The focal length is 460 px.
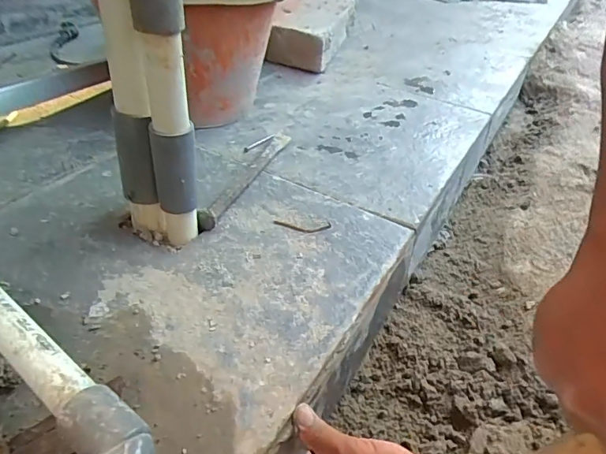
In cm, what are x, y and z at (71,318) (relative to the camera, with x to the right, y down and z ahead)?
(-20.1, 8.0, 40.4)

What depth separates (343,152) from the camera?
681 millimetres

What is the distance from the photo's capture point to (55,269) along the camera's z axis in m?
0.449

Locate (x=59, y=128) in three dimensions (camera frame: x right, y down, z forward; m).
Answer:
(-0.359, -0.145, 0.686)

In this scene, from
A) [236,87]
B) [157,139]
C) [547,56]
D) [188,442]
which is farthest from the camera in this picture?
[547,56]

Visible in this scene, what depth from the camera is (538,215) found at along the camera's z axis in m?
0.734

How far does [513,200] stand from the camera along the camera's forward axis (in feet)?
2.567

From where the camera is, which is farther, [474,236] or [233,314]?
[474,236]

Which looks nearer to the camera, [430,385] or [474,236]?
[430,385]

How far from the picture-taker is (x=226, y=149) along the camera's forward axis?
2.188 ft

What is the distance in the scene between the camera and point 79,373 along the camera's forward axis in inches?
10.87

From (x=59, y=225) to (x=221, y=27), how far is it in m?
0.322

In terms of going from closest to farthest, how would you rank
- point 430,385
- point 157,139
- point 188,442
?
point 188,442 < point 157,139 < point 430,385

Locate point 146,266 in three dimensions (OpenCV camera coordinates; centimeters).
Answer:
(-15.6, 4.0, 46.2)

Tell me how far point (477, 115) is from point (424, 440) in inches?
22.93

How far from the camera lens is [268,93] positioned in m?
0.854

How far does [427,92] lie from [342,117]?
0.743 feet

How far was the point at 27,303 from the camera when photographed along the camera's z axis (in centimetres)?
41.6

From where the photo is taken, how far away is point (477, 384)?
48.8 centimetres

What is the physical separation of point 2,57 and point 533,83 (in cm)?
120.7

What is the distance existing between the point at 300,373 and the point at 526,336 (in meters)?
0.303

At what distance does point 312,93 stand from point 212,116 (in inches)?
8.72

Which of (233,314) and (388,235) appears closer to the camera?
(233,314)
